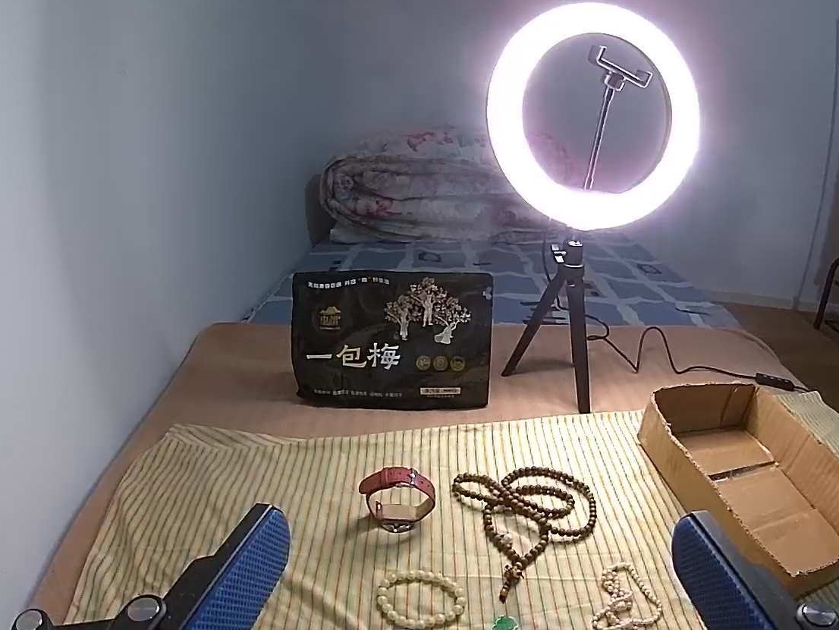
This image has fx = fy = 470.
[request] What's the biggest dimension of the black snack bag? (Unit: millimeters)
[reply] 231
[request] Quick check: width of the black snack bag? (Unit: millimeters)
[reply] 157
[request] Identify whichever of the tripod and the red watch lies farther from the camera.
[reply] tripod
[request] For this image, determine the depth of the black snack bag. (Unit: millimeters)
[reply] 535
